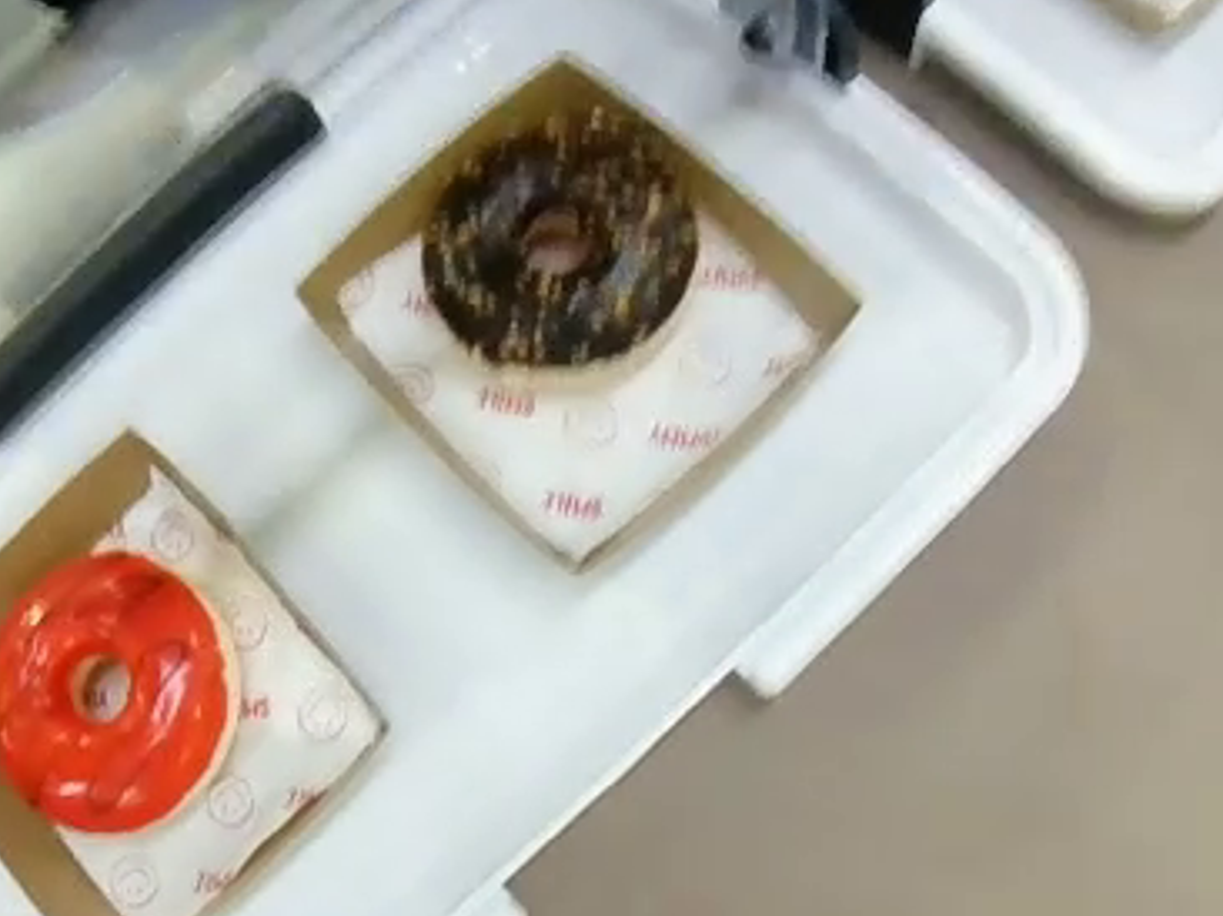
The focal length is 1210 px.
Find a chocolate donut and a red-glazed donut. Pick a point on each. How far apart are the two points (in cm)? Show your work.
Chocolate donut: at (563, 239), depth ≈ 38.4 cm
Red-glazed donut: at (108, 773), depth ≈ 37.7 cm
Offset across the image ≈ 22.8 cm
Depth offset = 38.4 - 37.7 = 0.7 cm
Straight-line distance = √(offset across the image² + depth offset²) = √(22.8² + 0.7²) = 22.8 cm
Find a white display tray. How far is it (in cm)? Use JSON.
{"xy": [526, 676], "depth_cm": 38.8}
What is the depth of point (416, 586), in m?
0.399
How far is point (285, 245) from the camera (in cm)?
42.4
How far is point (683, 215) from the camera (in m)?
0.374
